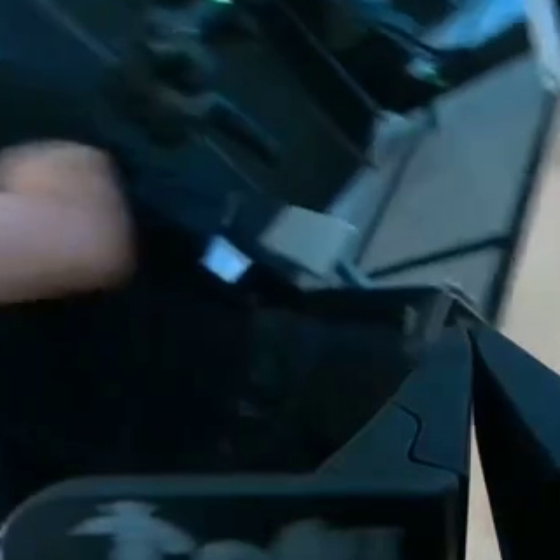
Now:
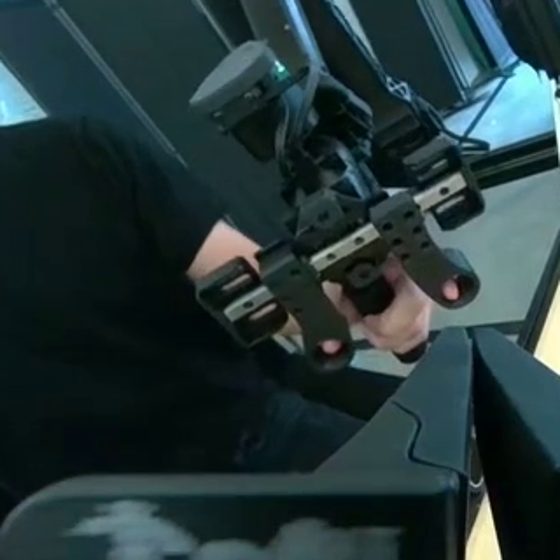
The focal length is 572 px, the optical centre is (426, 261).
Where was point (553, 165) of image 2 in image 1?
[529, 52]
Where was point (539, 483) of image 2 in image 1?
on the gripper
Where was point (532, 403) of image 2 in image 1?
on the gripper
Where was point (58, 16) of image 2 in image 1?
out of view
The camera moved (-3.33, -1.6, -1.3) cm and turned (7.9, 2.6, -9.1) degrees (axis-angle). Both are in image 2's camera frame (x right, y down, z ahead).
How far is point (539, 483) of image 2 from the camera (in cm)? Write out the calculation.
In image 1: it moves with the camera, so can't triangulate
Depth ≈ 6.8 cm
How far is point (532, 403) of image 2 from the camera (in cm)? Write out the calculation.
In image 1: it moves with the camera, so can't triangulate
Depth ≈ 7.5 cm
